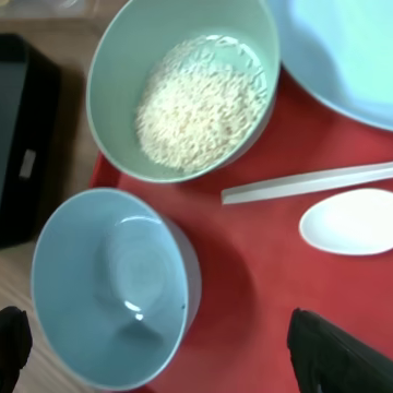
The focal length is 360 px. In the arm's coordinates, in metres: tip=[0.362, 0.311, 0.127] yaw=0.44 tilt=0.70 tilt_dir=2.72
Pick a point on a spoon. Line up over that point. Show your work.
Spoon: at (391, 218)
Where the gripper would land: (265, 271)
Offset right in the picture ≈ 0.063 m
Offset up in the picture ≈ 0.031 m
Picture right, in the arm's axes = (cos(yaw), sin(yaw)) = (cos(0.44), sin(0.44)) = (0.905, 0.426)
Picture up, in the arm's axes = (-sin(yaw), cos(yaw)) = (-0.426, 0.905)
Move = offset right × picture right + offset up × picture up = 0.063 × (0.905, 0.426) + 0.031 × (-0.426, 0.905) = (0.044, 0.055) m
Goal = tip + move = (0.362, 0.311) + (0.044, 0.055) = (0.406, 0.366) m
Length of the move = √(0.044² + 0.055²) = 0.070 m
Lined up before moving (within 0.02 m)? 0.070 ≥ 0.02, so no
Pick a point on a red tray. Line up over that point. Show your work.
Red tray: at (272, 295)
Where the gripper would land: (265, 271)
Offset right in the picture ≈ 0.003 m
Offset up in the picture ≈ -0.014 m
Picture right, in the arm's axes = (cos(yaw), sin(yaw)) = (cos(0.44), sin(0.44)) = (0.905, 0.426)
Picture up, in the arm's axes = (-sin(yaw), cos(yaw)) = (-0.426, 0.905)
Move = offset right × picture right + offset up × picture up = 0.003 × (0.905, 0.426) + (-0.014) × (-0.426, 0.905) = (0.009, -0.011) m
Goal = tip + move = (0.362, 0.311) + (0.009, -0.011) = (0.371, 0.300) m
Length of the move = √(0.009² + (-0.011)²) = 0.014 m
Lined up before moving (within 0.02 m)? 0.014 < 0.02, so yes
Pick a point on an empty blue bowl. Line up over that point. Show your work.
Empty blue bowl: at (110, 286)
Where the gripper would land: (265, 271)
Offset right in the picture ≈ -0.113 m
Offset up in the picture ≈ -0.020 m
Picture right, in the arm's axes = (cos(yaw), sin(yaw)) = (cos(0.44), sin(0.44)) = (0.905, 0.426)
Picture up, in the arm's axes = (-sin(yaw), cos(yaw)) = (-0.426, 0.905)
Move = offset right × picture right + offset up × picture up = -0.113 × (0.905, 0.426) + (-0.020) × (-0.426, 0.905) = (-0.094, -0.066) m
Goal = tip + move = (0.362, 0.311) + (-0.094, -0.066) = (0.268, 0.245) m
Length of the move = √((-0.094)² + (-0.066)²) = 0.115 m
Lined up before moving (within 0.02 m)? 0.115 ≥ 0.02, so no
